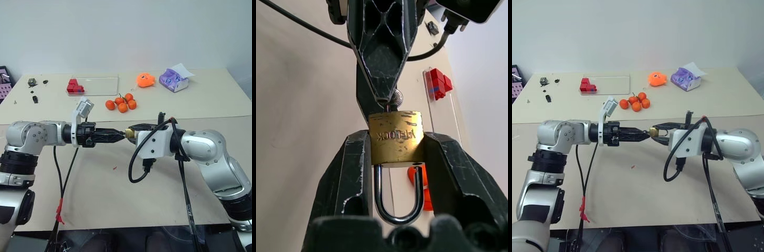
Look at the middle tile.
the spot at pixel 433,77 depth estimate: 21.2 inches
depth to the brass padlock at 396,137: 4.0 inches
distance from camera to the spot at pixel 383,19: 3.6 inches
distance from camera to the spot at pixel 317,102: 10.9 inches
depth difference (the spot at pixel 464,87 farther than the spot at pixel 448,240): 24.5 inches
